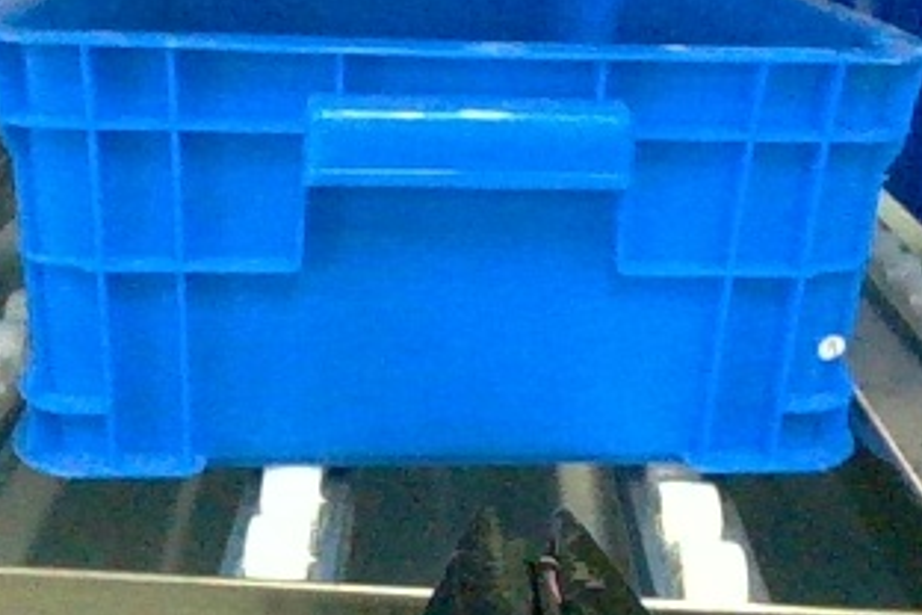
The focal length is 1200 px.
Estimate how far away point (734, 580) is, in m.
0.397
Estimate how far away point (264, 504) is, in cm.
42.8
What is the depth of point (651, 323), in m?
0.417
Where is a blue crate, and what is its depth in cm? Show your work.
Location: (527, 196)
Endpoints: (20, 191), (879, 187)
Size in the image = √((879 - 20)² + (191 - 187)²) = 859 px
Actual size ≈ 28.5 cm
Depth = focal length × actual size / size in the image = 1200 × 28.5 / 859 = 39.8 cm
